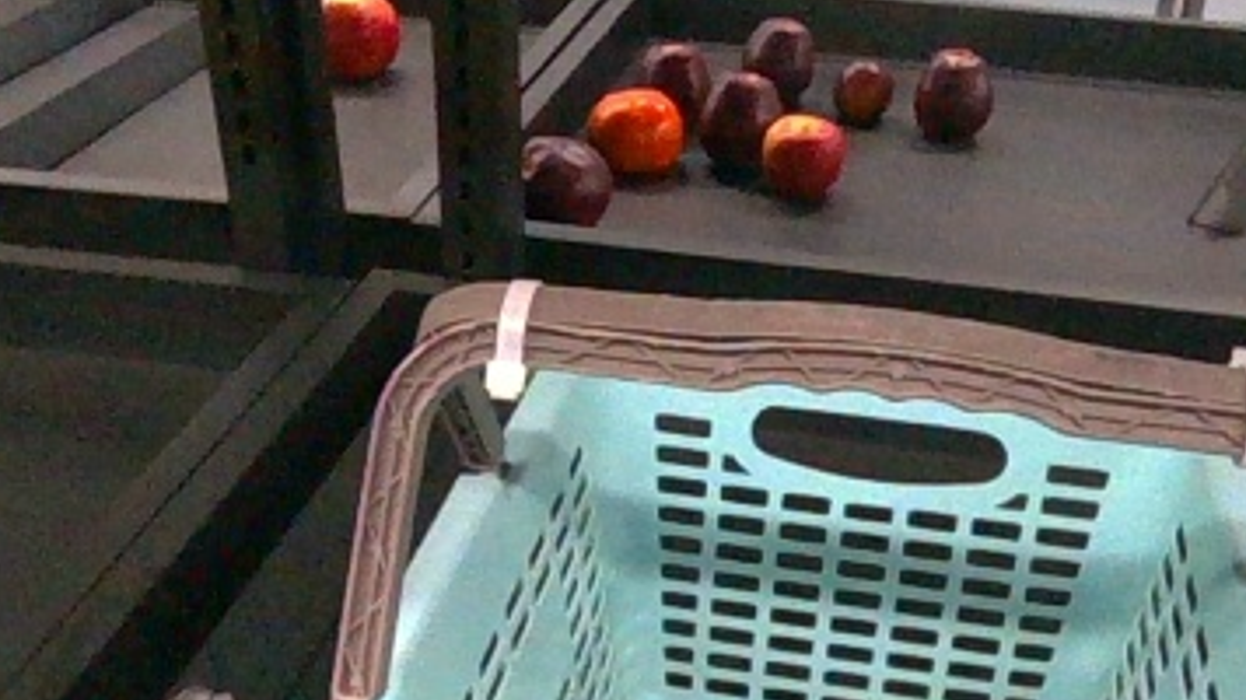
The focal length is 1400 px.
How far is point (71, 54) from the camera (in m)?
1.559
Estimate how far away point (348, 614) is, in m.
0.393
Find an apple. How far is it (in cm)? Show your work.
Pixel: (806, 152)
Opposite edges: (805, 117), (805, 204)
Size in the image = 204 − 117 = 87 px
Physical size ≈ 7.5 cm
Depth = focal length × physical size ÷ size in the image = 1400 × 7.5 ÷ 87 = 120.7 cm
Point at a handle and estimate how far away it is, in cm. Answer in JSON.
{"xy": [831, 351], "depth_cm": 37.0}
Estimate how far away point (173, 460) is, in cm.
73.4
